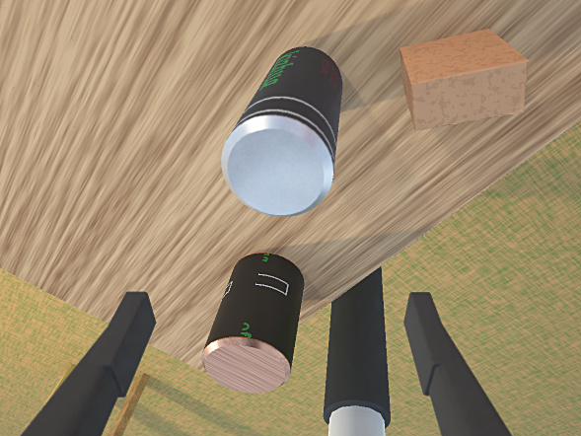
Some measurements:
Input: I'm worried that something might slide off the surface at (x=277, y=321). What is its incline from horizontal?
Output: 90°
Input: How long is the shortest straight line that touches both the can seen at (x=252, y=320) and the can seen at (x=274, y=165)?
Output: 0.136 m
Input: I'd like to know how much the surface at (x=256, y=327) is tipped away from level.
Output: 90°
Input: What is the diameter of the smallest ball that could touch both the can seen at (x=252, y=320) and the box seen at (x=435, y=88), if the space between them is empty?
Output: 0.187 m
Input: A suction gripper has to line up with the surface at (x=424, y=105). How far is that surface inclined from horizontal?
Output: 0°
